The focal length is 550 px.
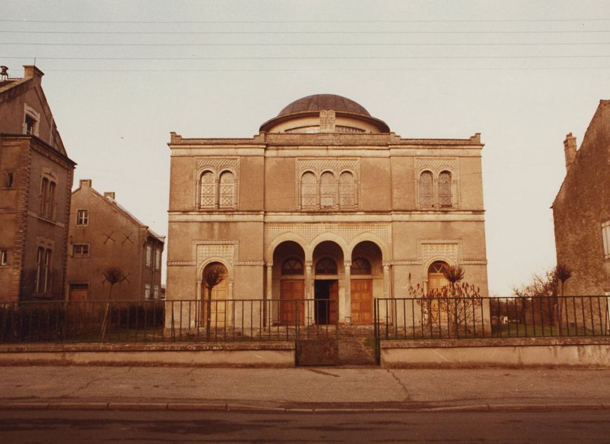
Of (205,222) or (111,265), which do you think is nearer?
(205,222)

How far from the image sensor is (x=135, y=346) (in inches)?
527

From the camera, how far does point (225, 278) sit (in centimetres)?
2570

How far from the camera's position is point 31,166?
25000mm

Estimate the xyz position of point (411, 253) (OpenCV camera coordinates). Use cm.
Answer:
(497, 147, 2559)

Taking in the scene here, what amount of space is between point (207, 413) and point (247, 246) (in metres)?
16.4

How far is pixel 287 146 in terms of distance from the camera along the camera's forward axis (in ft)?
87.5

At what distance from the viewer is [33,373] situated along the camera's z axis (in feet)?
41.1

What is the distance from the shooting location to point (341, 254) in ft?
91.7

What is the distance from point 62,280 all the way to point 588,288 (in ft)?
86.6

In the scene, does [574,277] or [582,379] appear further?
[574,277]

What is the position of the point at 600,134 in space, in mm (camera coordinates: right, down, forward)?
(13789, -4069, 25422)

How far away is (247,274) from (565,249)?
17.5 metres

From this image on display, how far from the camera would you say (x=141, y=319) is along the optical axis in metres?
17.3

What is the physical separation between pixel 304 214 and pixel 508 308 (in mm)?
12924

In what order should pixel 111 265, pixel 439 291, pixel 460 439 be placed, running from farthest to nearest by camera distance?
pixel 111 265 → pixel 439 291 → pixel 460 439

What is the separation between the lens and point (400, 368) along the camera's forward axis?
13227mm

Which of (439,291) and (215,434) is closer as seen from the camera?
(215,434)

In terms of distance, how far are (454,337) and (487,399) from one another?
3.92 meters

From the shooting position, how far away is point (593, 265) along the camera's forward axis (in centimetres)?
2638

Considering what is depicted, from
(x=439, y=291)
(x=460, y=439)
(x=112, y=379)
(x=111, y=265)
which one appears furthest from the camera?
(x=111, y=265)

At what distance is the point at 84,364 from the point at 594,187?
2380 cm

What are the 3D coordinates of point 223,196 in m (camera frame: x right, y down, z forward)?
(-3.92, -1.24, 26.31)
